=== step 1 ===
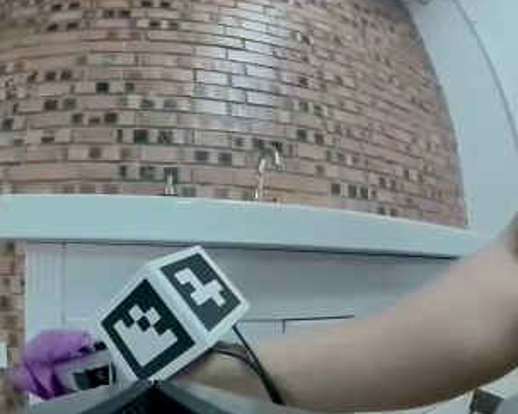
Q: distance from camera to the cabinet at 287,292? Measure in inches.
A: 13.5
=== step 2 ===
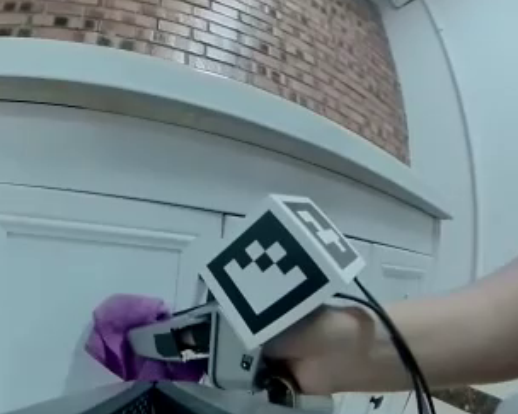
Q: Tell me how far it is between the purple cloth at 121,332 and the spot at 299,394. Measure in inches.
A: 6.3
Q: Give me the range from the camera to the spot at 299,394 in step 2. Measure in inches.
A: 6.2
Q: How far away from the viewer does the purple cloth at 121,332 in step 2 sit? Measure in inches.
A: 7.6
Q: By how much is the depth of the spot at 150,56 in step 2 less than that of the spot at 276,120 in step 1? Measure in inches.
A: 28.9
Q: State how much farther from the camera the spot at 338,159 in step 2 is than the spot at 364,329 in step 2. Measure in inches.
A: 9.0
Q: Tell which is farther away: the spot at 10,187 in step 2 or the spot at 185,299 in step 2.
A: spot at 185,299 in step 2
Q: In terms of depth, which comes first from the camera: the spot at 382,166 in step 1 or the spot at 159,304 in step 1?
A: spot at 159,304 in step 1
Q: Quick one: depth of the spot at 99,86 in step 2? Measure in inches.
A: 7.9
